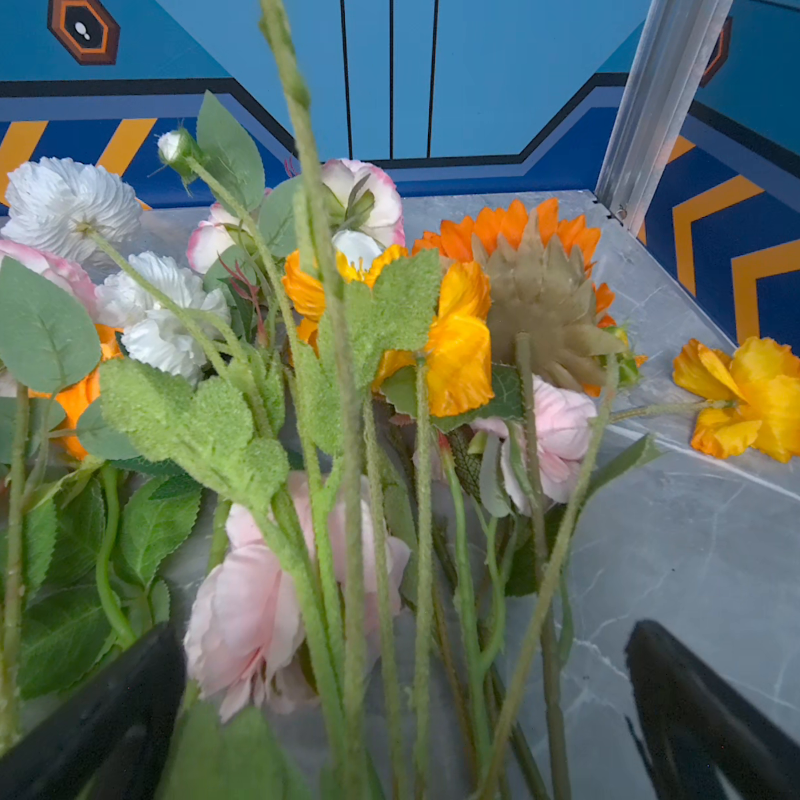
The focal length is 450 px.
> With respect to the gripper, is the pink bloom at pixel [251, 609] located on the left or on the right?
left
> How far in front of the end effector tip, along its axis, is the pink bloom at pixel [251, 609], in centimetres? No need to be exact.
3 centimetres
